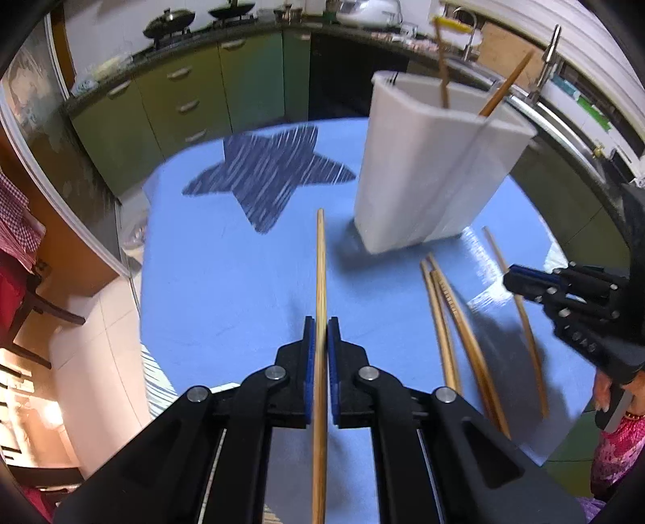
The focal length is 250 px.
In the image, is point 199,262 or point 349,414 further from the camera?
point 199,262

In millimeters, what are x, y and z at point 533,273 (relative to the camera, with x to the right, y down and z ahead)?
(178, 7, 149)

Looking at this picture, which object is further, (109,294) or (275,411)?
(109,294)

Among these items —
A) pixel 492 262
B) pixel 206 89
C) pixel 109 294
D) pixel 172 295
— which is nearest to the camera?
pixel 172 295

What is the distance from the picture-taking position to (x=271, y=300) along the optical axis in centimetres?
21.5

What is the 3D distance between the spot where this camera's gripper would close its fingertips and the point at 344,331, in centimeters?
8.0

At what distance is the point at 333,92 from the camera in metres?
1.04

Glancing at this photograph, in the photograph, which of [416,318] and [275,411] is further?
[416,318]

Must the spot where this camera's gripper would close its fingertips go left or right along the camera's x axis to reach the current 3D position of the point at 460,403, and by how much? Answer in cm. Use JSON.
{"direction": "right", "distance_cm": 4.3}

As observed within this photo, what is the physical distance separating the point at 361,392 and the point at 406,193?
13.8cm

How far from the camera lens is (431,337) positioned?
0.20 m

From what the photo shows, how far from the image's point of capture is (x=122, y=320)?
2.841 feet

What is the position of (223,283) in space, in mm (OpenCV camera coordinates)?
(-92, 18, 220)

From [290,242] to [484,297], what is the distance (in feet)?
0.70

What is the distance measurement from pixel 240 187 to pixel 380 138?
19.2 cm

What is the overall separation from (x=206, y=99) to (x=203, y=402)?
5.052ft

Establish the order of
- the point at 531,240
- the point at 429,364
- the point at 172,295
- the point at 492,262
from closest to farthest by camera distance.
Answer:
the point at 429,364 → the point at 172,295 → the point at 492,262 → the point at 531,240

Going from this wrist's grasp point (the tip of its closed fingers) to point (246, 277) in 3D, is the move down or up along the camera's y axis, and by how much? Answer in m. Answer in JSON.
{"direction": "up", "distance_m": 0.023}

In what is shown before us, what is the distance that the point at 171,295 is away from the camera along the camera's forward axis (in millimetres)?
211

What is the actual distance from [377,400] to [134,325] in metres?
1.20

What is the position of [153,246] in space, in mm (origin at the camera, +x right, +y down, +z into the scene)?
(-192, -21, 237)

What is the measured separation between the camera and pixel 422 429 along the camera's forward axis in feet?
0.20

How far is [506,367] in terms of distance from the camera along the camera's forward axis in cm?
18.6

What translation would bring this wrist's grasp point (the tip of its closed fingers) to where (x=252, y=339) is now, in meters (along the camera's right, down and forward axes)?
(-0.058, 0.029, 0.067)

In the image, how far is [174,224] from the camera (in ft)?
0.83

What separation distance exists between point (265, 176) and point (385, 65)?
847 mm

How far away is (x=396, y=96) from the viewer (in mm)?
112
